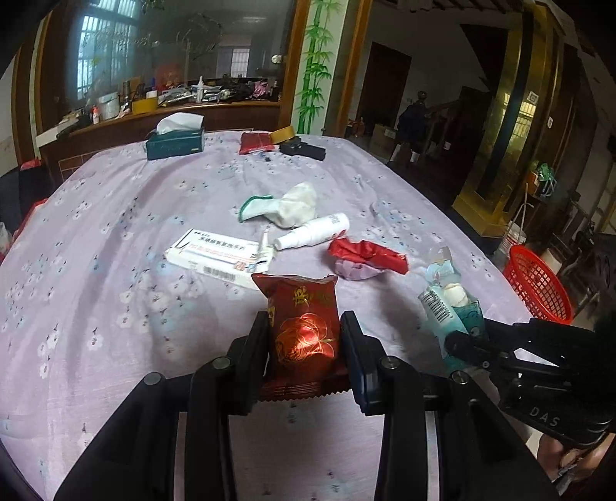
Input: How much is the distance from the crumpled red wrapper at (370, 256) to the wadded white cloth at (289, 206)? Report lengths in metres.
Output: 0.116 meters
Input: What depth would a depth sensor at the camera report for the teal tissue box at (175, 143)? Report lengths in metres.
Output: 0.444 meters
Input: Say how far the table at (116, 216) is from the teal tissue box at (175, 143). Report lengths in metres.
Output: 0.262 meters
